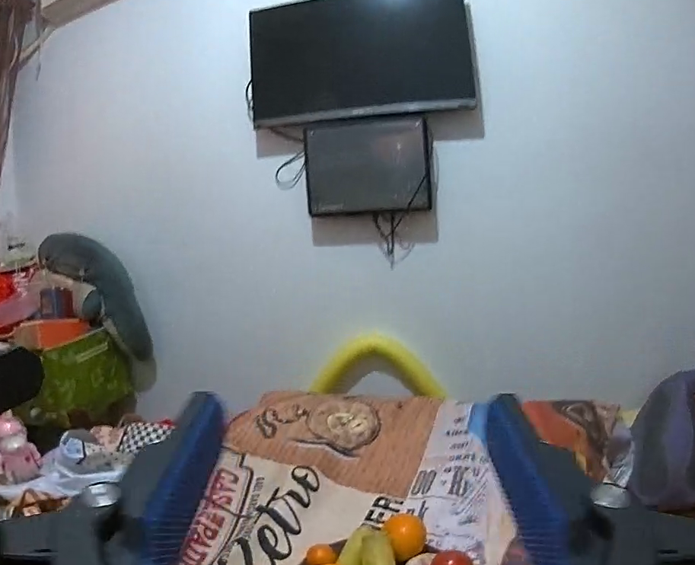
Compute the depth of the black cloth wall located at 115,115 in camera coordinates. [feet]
black cloth wall not visible
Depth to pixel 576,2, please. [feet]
4.1
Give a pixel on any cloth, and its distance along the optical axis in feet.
229,559, 1.6ft
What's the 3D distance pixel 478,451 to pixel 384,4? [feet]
4.3
